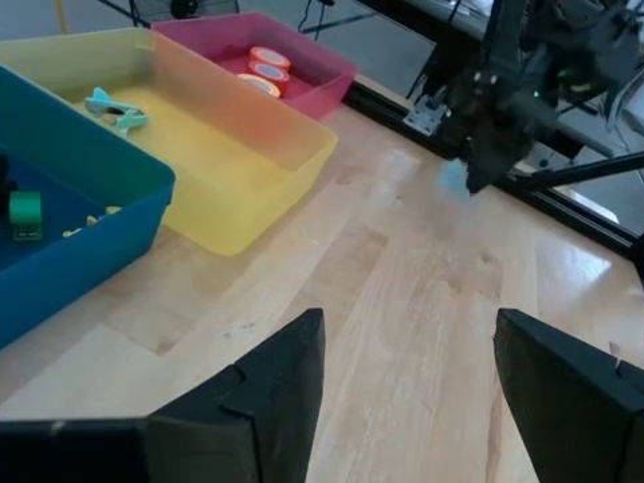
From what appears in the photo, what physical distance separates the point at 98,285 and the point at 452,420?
10.84 inches

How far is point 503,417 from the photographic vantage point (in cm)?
33.8

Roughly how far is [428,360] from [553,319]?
19.7 centimetres

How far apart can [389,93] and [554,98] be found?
0.395 metres

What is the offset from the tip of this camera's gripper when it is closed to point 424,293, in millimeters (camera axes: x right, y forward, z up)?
(82, 317, -31)

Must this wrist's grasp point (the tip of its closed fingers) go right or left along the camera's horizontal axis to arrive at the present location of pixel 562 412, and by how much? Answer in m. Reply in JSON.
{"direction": "right", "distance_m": 0.020}

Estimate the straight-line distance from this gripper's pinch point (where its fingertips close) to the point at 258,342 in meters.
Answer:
0.231

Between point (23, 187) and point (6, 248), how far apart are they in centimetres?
6.7

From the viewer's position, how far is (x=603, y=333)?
18.67 inches

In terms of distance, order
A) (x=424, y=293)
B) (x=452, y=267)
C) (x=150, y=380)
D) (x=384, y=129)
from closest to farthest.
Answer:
(x=150, y=380), (x=424, y=293), (x=452, y=267), (x=384, y=129)

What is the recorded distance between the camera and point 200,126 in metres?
0.510

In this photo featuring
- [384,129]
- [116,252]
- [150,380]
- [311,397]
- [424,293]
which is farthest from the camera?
[384,129]

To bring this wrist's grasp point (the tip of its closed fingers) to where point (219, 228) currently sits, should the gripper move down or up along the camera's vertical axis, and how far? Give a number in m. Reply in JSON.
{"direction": "up", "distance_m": 0.030}

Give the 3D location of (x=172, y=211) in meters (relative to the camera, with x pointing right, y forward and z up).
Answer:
(-0.119, 0.363, 0.024)

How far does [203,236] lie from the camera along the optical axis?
36.6cm

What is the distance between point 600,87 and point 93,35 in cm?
51.8

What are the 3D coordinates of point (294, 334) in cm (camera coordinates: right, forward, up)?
(-0.5, 9.0, -1.9)

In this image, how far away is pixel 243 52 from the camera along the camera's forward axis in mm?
698

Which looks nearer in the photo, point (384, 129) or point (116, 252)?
point (116, 252)

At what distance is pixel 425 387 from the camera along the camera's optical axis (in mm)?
338

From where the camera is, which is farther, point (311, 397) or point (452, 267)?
point (452, 267)

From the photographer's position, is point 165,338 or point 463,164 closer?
point 165,338

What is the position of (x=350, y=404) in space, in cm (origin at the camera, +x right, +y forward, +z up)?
(2.1, 30.7, -11.6)

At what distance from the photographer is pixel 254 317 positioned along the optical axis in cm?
33.8

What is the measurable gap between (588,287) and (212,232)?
481mm

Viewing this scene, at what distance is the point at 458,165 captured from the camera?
2.255 ft

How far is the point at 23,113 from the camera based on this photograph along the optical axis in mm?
356
